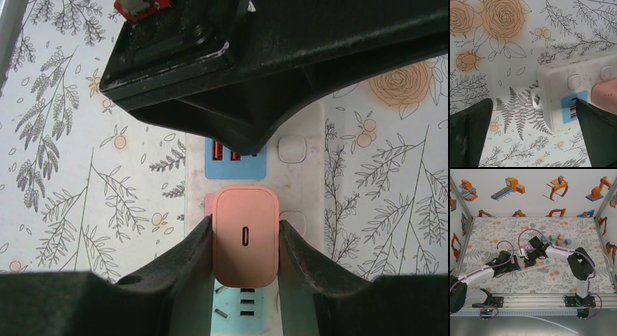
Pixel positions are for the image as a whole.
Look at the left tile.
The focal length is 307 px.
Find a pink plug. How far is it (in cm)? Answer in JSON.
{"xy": [246, 257], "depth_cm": 12.6}
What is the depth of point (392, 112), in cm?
20.0
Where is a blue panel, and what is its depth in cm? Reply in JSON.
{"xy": [234, 160], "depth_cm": 17.0}
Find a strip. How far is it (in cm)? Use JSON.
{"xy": [304, 203], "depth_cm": 16.8}
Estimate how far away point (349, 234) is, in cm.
19.7
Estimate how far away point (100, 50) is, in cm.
20.5
